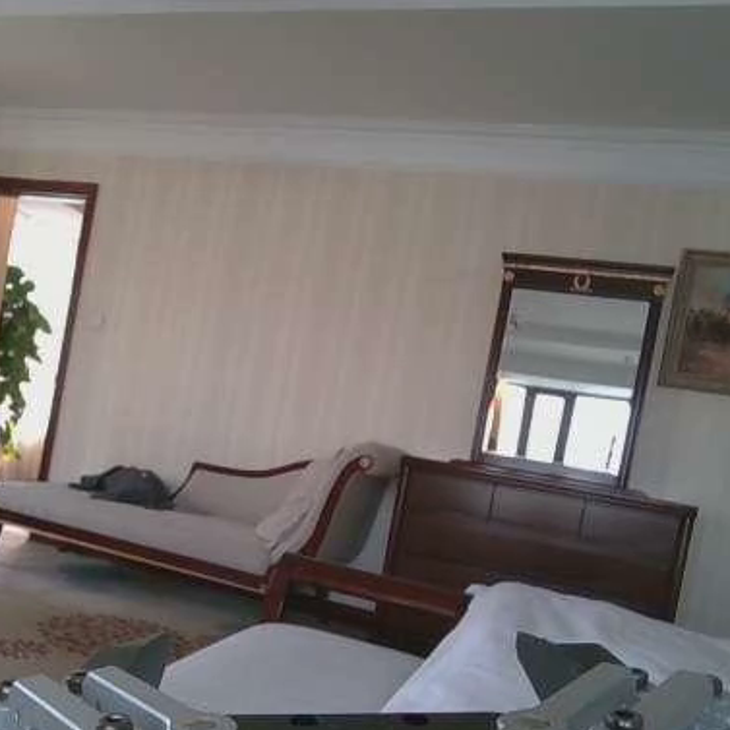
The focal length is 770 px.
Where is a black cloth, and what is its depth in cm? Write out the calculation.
Position in the image: (126, 483)
Endpoints: (81, 476), (169, 492)
Apparent size = √((169 − 81)² + (492 − 476)²) = 89 px
Real size ≈ 48.3 cm
Distance = focal length × real size / apparent size = 770 × 48.3 / 89 = 417.9 cm
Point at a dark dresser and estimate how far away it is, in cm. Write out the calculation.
Position in the image: (475, 521)
Endpoints: (395, 513), (685, 567)
Apparent size = √((685 − 395)² + (567 − 513)²) = 295 px
Real size ≈ 114.9 cm
Distance = focal length × real size / apparent size = 770 × 114.9 / 295 = 299.9 cm
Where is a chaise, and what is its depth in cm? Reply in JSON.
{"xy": [229, 531], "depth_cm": 337.7}
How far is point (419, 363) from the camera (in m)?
3.756
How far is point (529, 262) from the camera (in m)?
3.504
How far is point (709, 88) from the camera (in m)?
2.964
